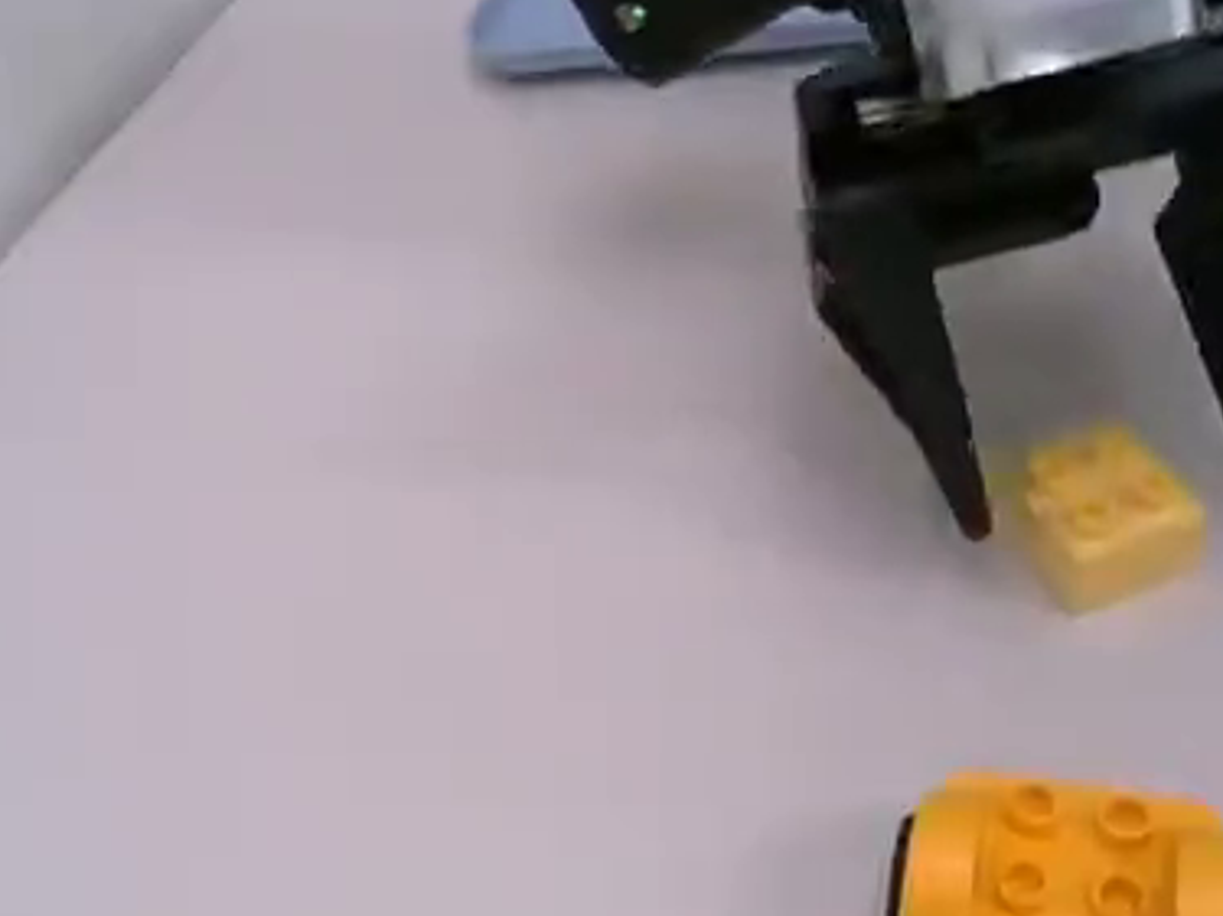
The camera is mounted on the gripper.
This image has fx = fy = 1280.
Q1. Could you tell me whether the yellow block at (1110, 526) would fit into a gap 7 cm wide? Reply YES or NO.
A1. YES

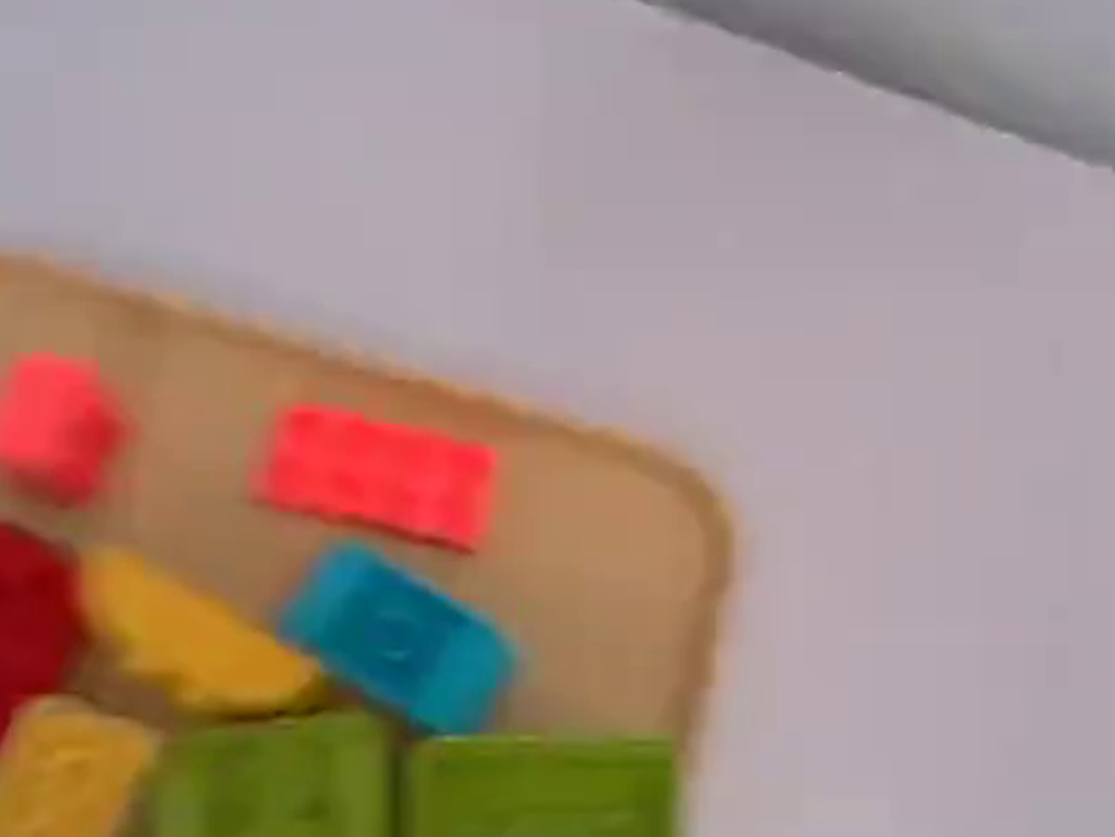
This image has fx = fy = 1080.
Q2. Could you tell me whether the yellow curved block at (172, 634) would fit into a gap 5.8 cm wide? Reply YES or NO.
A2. YES

